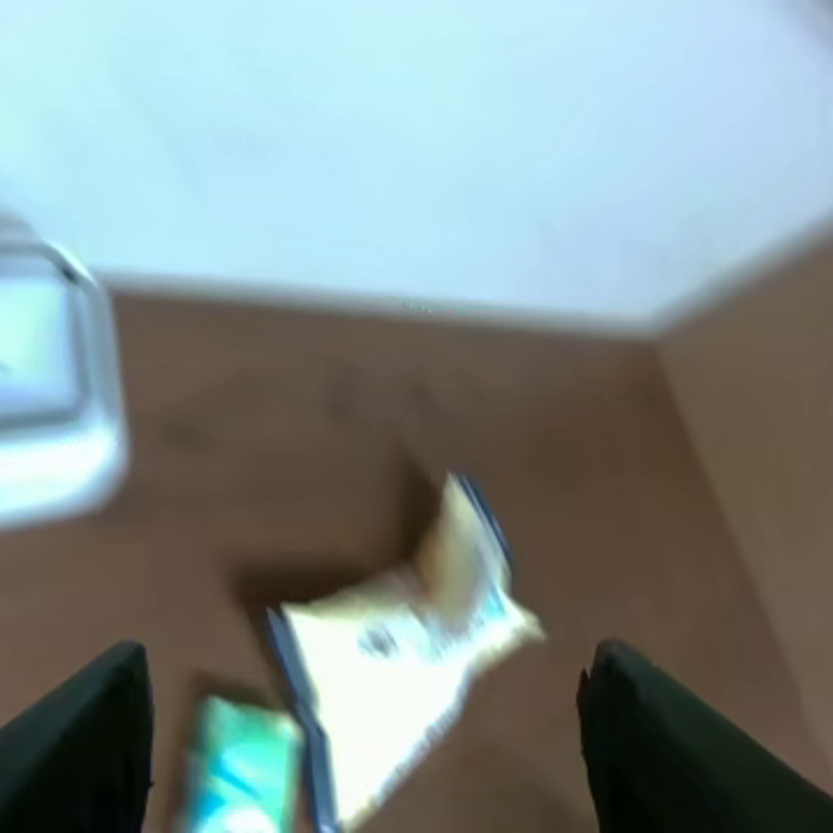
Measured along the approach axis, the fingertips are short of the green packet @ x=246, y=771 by 19.3 centimeters.
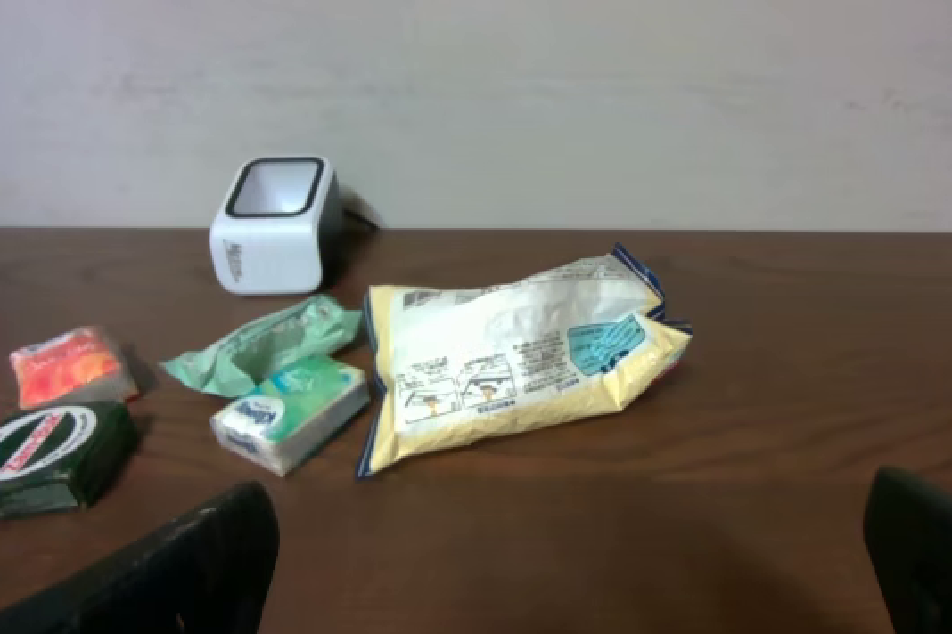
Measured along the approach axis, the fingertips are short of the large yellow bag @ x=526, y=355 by 22.1 centimeters.
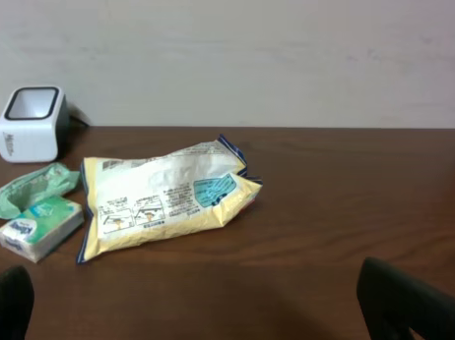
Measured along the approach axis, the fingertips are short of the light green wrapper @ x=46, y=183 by 28.0 centimeters.
